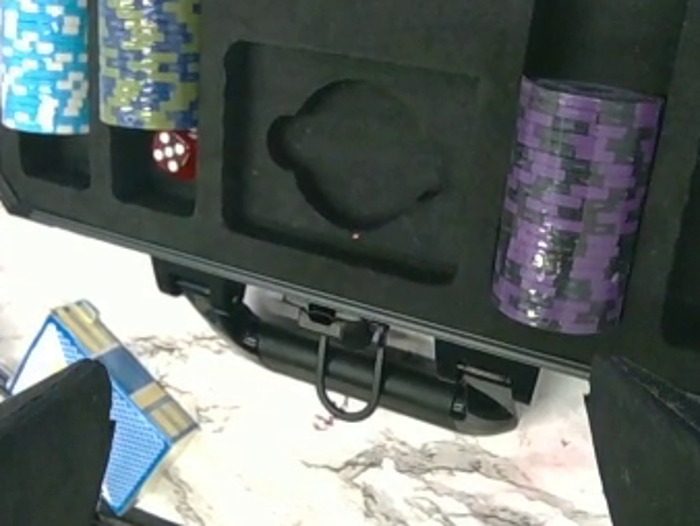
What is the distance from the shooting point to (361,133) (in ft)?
0.94

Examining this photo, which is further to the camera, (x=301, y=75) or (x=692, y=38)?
(x=301, y=75)

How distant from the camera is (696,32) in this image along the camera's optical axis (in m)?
0.21

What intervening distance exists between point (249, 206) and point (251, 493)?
167 millimetres

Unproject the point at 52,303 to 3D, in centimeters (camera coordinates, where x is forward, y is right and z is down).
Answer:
(43.1, -15.6, 2.1)

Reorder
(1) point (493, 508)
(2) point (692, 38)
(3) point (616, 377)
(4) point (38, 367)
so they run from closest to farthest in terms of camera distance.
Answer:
(3) point (616, 377) < (2) point (692, 38) < (1) point (493, 508) < (4) point (38, 367)

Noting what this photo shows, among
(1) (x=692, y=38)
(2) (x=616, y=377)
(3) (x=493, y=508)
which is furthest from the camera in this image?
(3) (x=493, y=508)

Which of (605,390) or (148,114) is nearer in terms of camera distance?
(605,390)

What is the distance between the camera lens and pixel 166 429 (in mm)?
393

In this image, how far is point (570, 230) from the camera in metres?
0.22

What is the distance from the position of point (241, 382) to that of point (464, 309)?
0.16 metres

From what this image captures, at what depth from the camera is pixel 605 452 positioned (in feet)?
0.45

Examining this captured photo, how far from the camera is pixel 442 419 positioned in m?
0.31

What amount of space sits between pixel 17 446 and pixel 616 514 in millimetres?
93

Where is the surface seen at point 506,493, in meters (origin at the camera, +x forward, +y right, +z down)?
(0.332, 0.065, 0.095)

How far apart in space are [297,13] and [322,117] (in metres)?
0.04

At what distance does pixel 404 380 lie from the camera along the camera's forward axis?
0.32 metres

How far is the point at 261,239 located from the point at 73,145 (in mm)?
110

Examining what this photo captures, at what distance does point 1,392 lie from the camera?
446 millimetres

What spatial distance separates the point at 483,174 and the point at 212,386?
20.1cm

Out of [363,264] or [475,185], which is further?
[363,264]

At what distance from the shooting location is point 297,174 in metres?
0.29

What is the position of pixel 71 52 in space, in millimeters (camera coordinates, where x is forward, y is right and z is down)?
(303, -103, -77)
